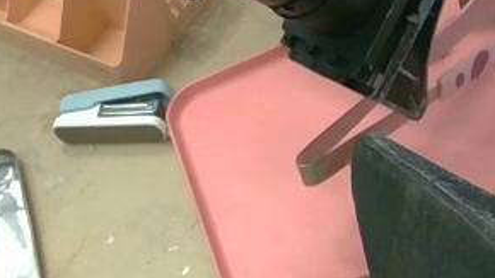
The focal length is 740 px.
(1) In the real world, how wide is the stapler seen at x=115, y=113?
Solution: 49 mm
